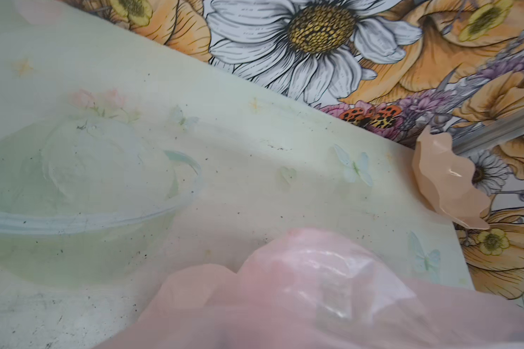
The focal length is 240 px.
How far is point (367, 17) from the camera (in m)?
0.365
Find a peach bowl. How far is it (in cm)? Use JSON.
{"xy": [448, 185], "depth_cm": 62.9}
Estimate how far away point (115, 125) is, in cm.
31.3
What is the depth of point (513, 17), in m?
0.369
